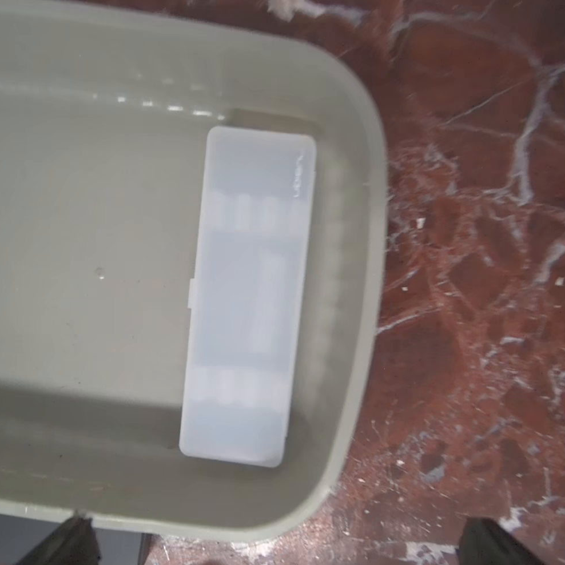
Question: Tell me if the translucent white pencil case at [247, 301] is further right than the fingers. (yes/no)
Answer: no

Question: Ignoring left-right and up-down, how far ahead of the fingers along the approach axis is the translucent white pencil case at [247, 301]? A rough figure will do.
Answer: about 6 inches

